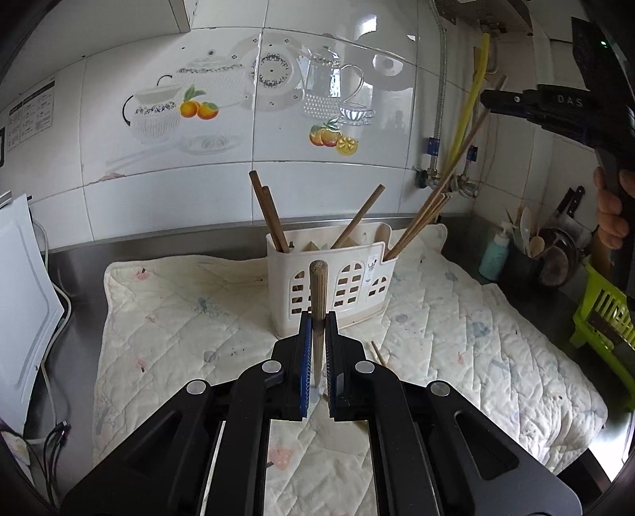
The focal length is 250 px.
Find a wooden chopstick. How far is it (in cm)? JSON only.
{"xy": [380, 189], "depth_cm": 26.4}
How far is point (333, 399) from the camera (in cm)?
6.9
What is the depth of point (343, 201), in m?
0.49
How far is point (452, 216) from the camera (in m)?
0.60
